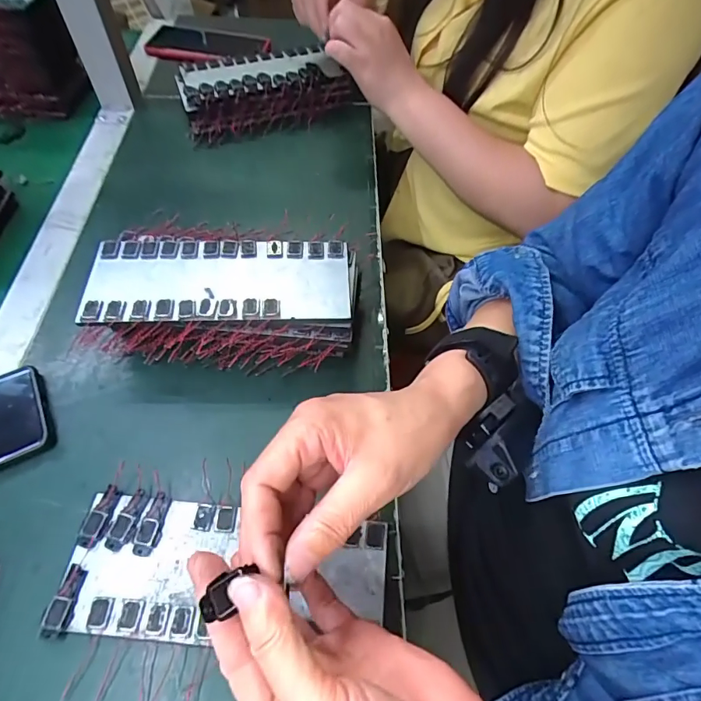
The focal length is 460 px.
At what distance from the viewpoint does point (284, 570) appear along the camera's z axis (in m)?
0.203

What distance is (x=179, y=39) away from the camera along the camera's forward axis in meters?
0.720

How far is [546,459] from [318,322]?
0.594 ft

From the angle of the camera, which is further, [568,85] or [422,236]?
[422,236]

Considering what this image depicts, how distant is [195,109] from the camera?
533 millimetres

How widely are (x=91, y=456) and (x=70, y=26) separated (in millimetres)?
466

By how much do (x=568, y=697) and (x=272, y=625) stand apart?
0.254 meters

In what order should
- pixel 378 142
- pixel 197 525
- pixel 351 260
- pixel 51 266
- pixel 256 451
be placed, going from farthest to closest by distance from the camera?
pixel 378 142, pixel 51 266, pixel 351 260, pixel 256 451, pixel 197 525

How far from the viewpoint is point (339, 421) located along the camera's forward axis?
22.7 cm

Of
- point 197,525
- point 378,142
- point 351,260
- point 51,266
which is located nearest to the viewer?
point 197,525

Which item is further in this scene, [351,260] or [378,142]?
[378,142]

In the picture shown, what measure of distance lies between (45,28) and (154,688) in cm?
62.3

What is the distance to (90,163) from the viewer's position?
1.671 ft

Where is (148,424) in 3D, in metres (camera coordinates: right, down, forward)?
(-0.155, 0.057, 0.349)

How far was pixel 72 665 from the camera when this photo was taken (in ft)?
0.871

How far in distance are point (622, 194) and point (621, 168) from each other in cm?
1.7

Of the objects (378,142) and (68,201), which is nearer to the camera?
(68,201)

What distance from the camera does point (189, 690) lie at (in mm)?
263

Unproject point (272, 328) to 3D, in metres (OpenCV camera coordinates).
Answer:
(-0.060, -0.017, 0.350)

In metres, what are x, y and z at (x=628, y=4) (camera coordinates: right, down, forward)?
(0.242, -0.301, 0.397)

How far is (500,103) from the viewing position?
1.603ft

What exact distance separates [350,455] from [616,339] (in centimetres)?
14.2

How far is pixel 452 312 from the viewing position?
0.399 m
